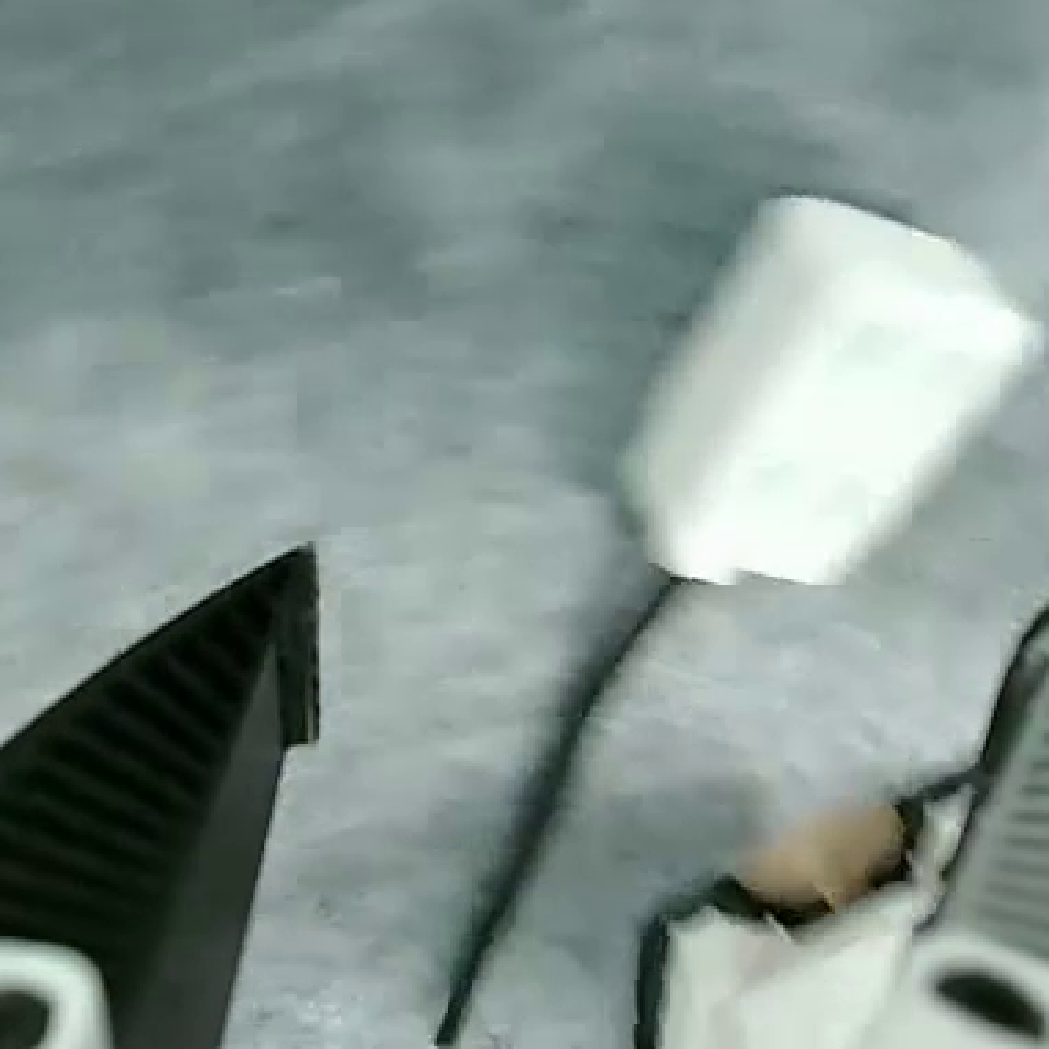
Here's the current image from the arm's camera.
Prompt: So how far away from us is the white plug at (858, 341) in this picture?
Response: 150mm.

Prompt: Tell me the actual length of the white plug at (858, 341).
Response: 52mm.

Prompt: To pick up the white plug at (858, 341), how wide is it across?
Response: 35mm.

